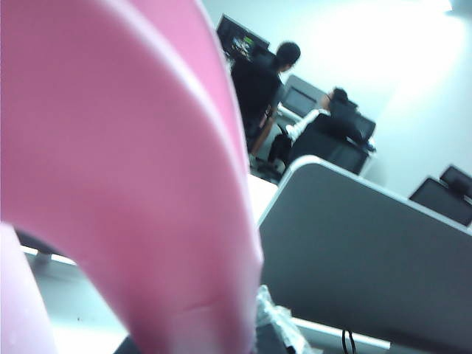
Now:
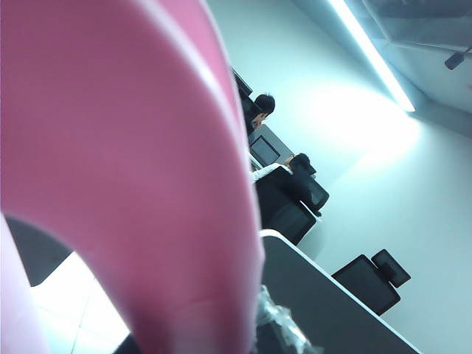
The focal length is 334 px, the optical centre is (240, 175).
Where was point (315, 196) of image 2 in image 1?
[361, 129]
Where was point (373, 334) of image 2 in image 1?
[444, 238]
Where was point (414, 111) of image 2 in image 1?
[452, 12]
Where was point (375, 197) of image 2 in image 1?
[430, 116]
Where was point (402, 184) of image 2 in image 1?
[457, 93]
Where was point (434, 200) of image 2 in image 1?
out of view
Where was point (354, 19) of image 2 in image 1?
out of view
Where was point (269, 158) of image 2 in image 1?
[306, 107]
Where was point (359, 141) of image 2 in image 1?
[399, 62]
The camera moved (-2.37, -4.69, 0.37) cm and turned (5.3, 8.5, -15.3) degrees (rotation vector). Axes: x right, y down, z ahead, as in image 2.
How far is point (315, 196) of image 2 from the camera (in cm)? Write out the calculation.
In image 1: (361, 129)
Lens distortion: small
With the camera's turn undone = (361, 129) rotated by (-5.3, -8.5, 15.3) degrees = (311, 187)
Shift in y = 187 − 196 = -9 px, too small to triangulate
Depth ≈ 190.7 cm
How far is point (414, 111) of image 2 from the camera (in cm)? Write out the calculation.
In image 1: (452, 12)
Lens distortion: small
With the camera's turn undone = (452, 12) rotated by (-5.3, -8.5, 15.3) degrees = (410, 108)
Shift in x = 410 − 414 = -4 px, too small to triangulate
Depth ≈ 350.9 cm
